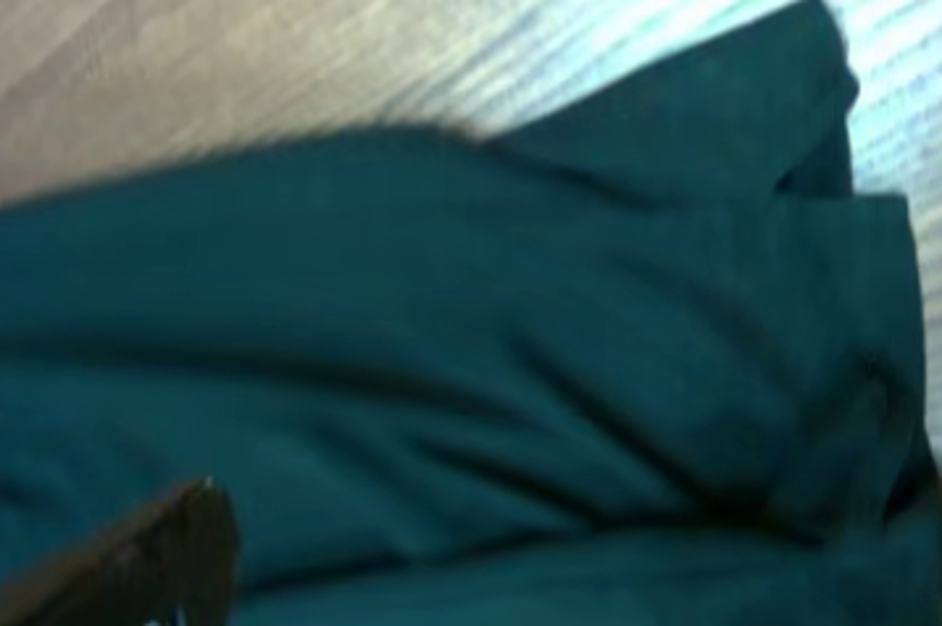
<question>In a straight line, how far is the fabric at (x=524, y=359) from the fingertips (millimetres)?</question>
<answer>The fabric at (x=524, y=359) lies roughly 213 millimeters from the fingertips.</answer>
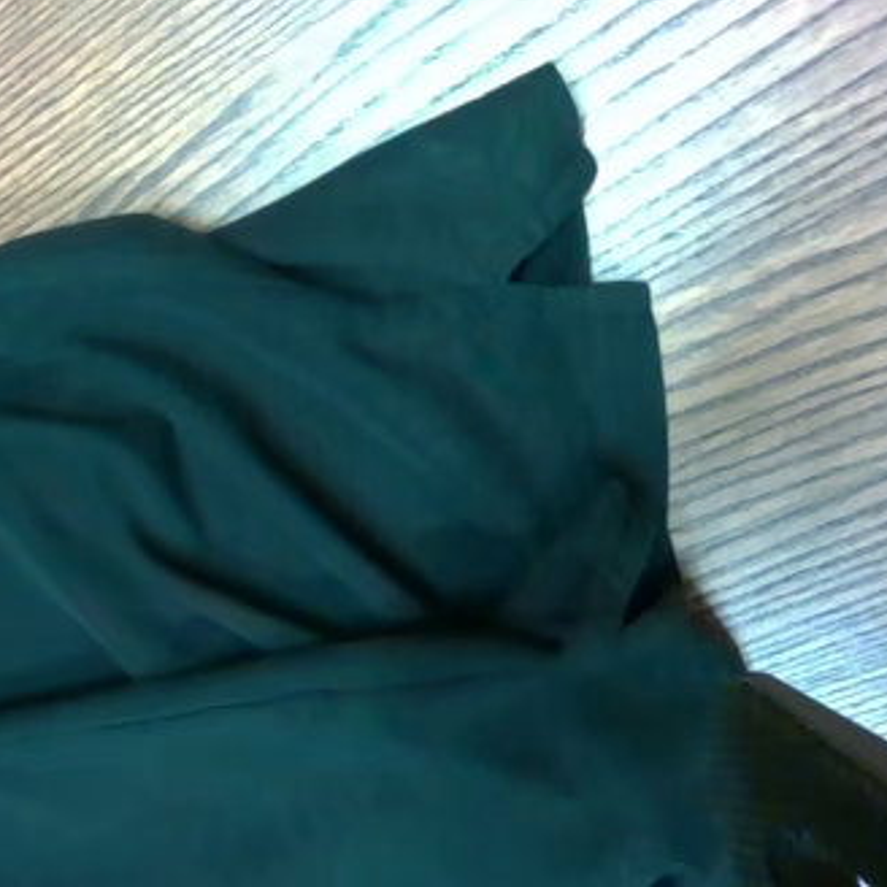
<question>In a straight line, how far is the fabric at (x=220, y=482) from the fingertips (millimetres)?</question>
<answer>The fabric at (x=220, y=482) lies roughly 211 millimeters from the fingertips.</answer>
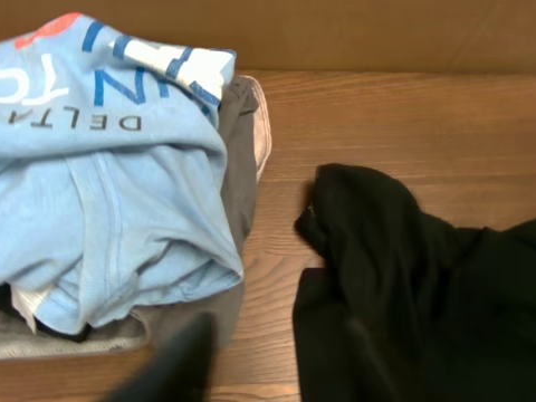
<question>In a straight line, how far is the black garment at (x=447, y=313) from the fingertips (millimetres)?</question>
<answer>The black garment at (x=447, y=313) lies roughly 333 millimeters from the fingertips.</answer>
